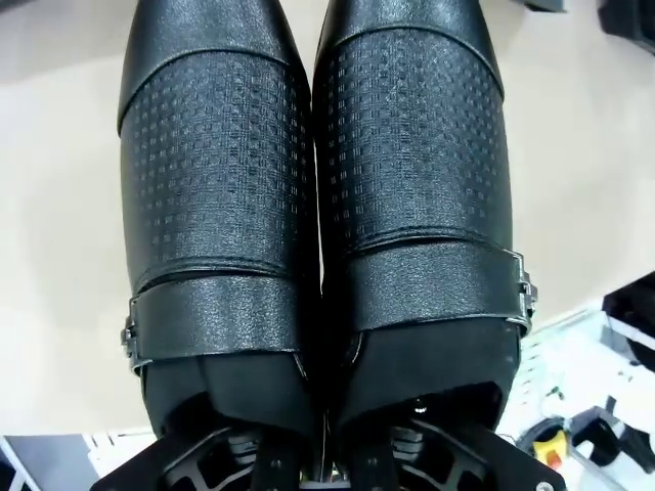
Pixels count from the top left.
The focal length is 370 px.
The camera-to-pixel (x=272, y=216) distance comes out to 10 cm.
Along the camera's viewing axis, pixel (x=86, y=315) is 27 cm out.
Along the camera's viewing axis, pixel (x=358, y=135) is 11 cm out.
